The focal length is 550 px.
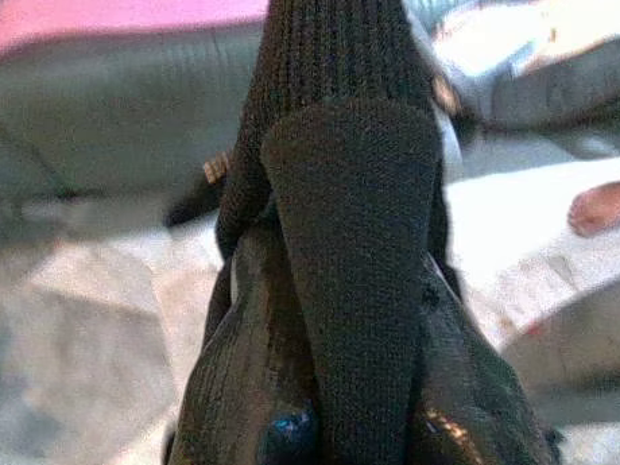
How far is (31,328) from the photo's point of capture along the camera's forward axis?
3.466 ft

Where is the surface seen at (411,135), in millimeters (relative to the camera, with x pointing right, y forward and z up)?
(12, 67, 12)

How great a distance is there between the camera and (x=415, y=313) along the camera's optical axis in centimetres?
6.2

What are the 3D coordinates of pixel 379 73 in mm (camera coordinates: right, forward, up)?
(9, 71, 21)

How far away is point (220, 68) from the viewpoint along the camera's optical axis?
3.111 ft

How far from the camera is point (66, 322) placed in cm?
105.9

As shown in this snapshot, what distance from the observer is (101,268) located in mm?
1134

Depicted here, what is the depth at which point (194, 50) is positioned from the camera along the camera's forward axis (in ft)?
3.021

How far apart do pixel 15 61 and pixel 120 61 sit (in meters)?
0.170

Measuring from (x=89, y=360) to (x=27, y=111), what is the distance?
0.465m

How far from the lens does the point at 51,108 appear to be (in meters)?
0.940

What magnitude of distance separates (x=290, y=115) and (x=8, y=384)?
1111 millimetres

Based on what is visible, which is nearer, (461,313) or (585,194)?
(461,313)

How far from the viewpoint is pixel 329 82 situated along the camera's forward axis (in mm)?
70

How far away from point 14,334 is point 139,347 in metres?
0.256

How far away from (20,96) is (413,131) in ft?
3.326

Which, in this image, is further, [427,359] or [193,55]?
[193,55]

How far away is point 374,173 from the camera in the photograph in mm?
65

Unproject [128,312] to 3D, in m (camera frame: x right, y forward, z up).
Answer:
(-0.358, 1.070, -0.157)

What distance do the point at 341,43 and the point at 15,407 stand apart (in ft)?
3.577

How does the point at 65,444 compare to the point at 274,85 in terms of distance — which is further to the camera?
the point at 65,444
